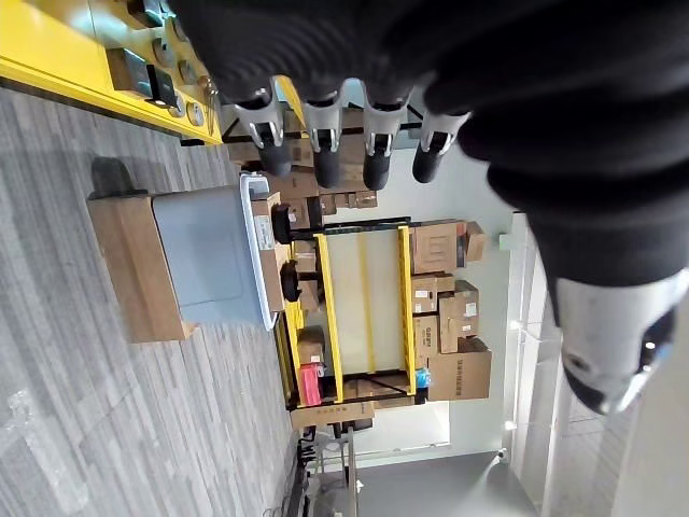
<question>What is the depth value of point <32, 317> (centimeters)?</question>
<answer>72.6 cm</answer>
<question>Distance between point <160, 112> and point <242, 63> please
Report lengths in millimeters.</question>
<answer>1158 mm</answer>
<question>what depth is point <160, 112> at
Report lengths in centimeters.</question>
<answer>99.6 cm</answer>
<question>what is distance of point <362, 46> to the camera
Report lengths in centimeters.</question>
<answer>6.0 cm</answer>
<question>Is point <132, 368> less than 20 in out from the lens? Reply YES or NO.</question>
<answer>NO</answer>
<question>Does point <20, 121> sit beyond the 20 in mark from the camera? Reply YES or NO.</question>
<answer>YES</answer>
